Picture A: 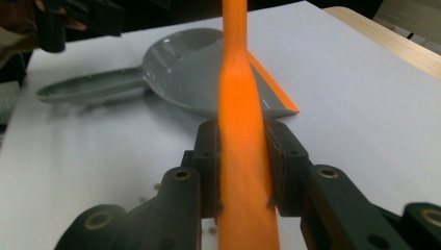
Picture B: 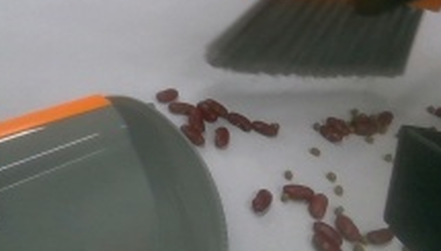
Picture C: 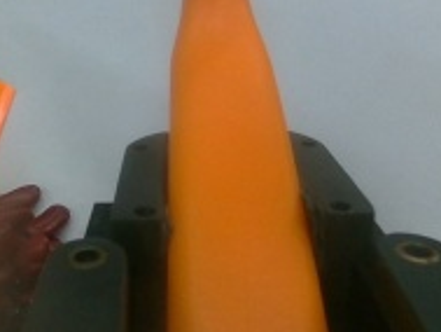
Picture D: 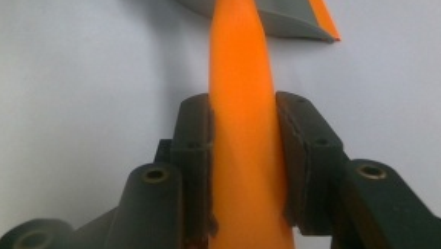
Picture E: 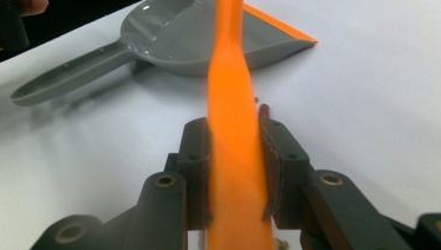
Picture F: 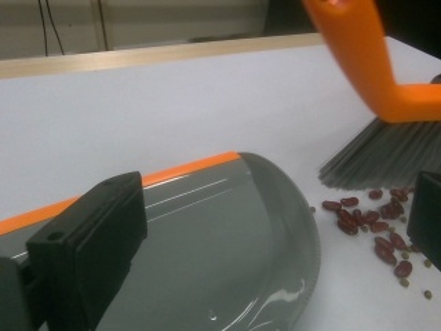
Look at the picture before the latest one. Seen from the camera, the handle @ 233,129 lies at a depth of 9.0 cm.
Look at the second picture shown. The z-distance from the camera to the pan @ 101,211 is 19.7 cm.
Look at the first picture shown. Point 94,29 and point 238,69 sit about 12.1 cm from each other.
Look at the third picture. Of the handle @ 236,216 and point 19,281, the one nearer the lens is the handle @ 236,216.
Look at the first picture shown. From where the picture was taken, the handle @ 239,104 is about 9.6 cm away.
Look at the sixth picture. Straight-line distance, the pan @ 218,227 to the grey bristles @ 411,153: 14.0 cm.
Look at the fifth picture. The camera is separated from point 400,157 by 15.7 cm.
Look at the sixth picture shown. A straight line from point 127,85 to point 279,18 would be 138.9 cm long.
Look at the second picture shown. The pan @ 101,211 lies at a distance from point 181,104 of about 9.3 cm.
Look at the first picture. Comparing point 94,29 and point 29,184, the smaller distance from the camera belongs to point 94,29.
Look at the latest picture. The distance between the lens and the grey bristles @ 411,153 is 18.9 cm.
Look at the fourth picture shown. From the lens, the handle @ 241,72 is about 9.6 cm away.
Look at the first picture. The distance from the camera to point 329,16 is 41.0 cm.
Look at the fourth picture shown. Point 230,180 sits 8.3 cm from the camera.
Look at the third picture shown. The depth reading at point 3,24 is 20.9 cm.
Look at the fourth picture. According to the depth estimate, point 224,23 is 10.9 cm from the camera.
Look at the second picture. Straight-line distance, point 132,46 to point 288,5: 10.8 cm.
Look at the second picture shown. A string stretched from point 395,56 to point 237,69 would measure 10.4 cm.
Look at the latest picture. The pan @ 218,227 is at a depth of 20.7 cm.
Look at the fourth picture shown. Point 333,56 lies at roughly 22.1 cm from the camera.
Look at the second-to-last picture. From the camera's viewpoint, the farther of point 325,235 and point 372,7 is point 372,7.
